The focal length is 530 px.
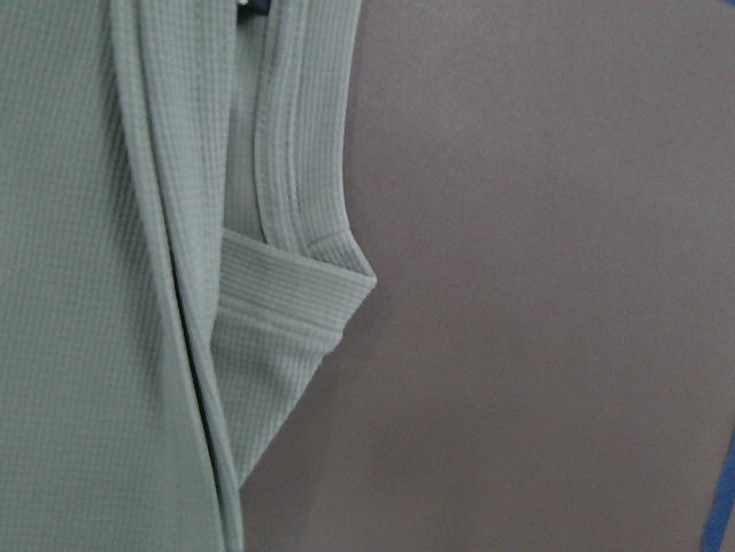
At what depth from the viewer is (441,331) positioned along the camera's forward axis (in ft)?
0.57

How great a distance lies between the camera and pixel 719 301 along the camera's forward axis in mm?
196

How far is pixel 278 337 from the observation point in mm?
157

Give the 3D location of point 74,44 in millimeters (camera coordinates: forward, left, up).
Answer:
(144, 80, 62)

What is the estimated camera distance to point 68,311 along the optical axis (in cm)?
14.9

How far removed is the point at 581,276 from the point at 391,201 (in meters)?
0.07

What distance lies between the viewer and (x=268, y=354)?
0.519 ft

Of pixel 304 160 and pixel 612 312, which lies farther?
pixel 612 312

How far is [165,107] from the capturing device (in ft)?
0.47

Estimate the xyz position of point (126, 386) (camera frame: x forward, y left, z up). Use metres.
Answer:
(0.153, 0.070, -0.032)

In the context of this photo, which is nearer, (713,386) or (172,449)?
(172,449)

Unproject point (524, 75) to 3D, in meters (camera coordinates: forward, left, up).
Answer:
(0.174, -0.051, 0.065)

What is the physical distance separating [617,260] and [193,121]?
0.479ft

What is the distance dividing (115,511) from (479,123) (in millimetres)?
162

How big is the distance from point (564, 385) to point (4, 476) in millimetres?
176

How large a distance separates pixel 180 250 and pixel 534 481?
14.1 centimetres

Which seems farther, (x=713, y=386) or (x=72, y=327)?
(x=713, y=386)

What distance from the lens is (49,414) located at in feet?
0.49

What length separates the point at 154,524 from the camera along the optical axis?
15.7 cm

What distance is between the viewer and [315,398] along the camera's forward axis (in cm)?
16.8
